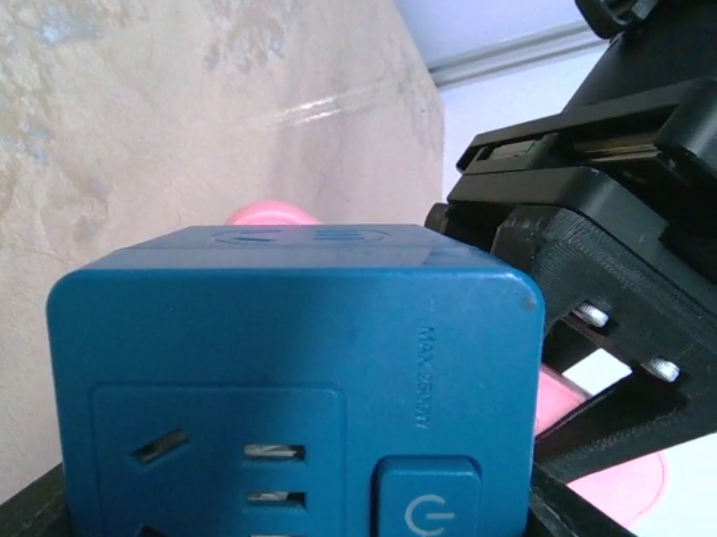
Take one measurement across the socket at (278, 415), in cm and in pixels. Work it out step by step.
Actual size: about 6.1 cm
Edge pixels: (58, 415), (533, 415)
Size in the image = 533 - 58 = 475 px
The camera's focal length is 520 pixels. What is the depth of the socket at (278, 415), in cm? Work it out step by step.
Distance from the camera = focal length * actual size / size in the image = 520 * 6.1 / 475 = 6.7 cm
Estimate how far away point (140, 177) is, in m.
0.25
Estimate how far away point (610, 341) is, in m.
0.11
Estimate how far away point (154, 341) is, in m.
0.06
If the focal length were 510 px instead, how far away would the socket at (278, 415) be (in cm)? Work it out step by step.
Distance from the camera = focal length * actual size / size in the image = 510 * 6.1 / 475 = 6.5 cm
